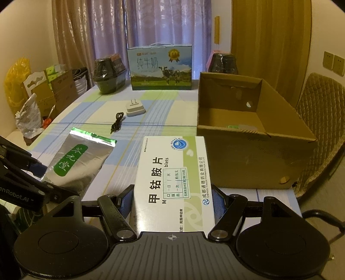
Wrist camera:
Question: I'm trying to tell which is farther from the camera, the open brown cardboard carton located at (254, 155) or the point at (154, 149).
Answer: the open brown cardboard carton located at (254, 155)

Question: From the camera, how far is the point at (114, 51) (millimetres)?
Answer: around 1380 millimetres

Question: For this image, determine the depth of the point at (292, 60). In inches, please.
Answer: around 23.7 inches

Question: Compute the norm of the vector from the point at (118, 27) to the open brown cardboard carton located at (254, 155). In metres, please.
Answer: around 1.688 metres

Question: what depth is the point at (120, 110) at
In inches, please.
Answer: around 21.7 inches

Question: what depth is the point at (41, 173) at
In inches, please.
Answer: around 6.3 inches

